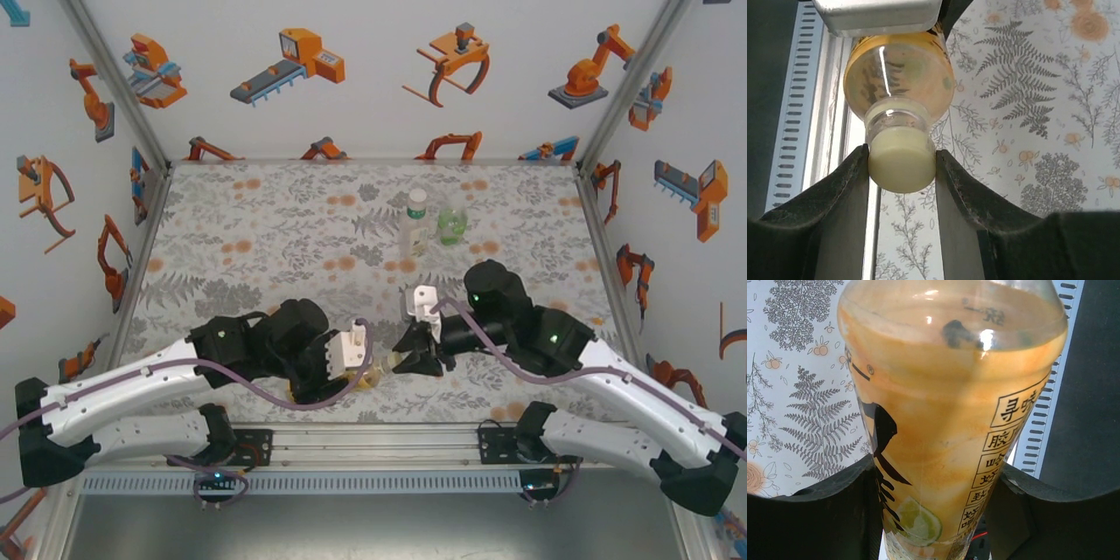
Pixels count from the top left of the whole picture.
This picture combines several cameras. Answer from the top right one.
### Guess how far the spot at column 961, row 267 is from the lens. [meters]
0.086

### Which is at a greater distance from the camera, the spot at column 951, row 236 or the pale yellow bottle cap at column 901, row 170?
pale yellow bottle cap at column 901, row 170

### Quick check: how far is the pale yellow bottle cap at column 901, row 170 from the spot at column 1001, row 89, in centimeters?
29.8

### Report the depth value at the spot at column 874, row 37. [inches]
6.5

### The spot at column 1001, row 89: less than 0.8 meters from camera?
Yes.

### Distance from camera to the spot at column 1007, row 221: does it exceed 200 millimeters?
No.

